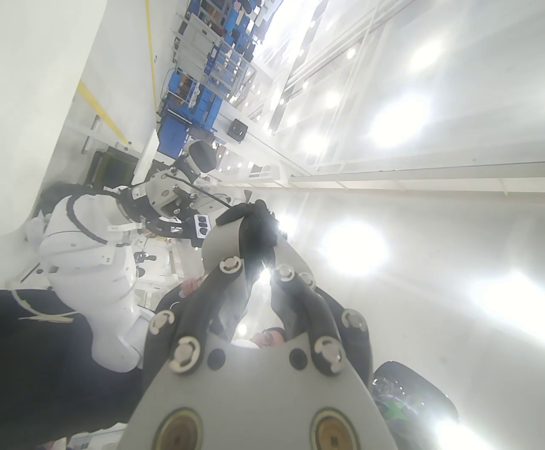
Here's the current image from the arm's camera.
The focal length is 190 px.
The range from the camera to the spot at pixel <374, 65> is 13 ft.
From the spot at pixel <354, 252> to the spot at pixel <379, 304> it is 3 ft.
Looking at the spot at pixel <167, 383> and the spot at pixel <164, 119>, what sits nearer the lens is the spot at pixel <167, 383>.
